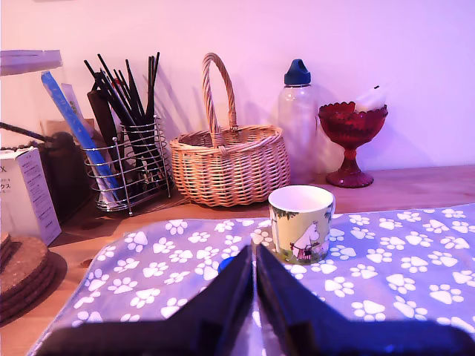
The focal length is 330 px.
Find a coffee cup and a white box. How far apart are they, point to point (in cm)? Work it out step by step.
Coffee cup: pixel (301, 224), depth ≈ 38.3 cm
White box: pixel (28, 194), depth ≈ 48.1 cm
Difference in the image plane ≈ 37.3 cm
Depth difference = 48.1 - 38.3 = 9.8 cm
Distance = √(difference in the image plane² + depth difference²) = √(37.3² + 9.8²) = 38.6 cm
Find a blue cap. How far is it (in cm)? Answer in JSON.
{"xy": [297, 75], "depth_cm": 63.6}
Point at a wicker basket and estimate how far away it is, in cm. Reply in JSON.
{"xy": [230, 165], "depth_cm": 55.1}
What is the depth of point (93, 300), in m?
0.380
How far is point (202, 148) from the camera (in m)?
0.552
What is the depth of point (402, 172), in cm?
67.5
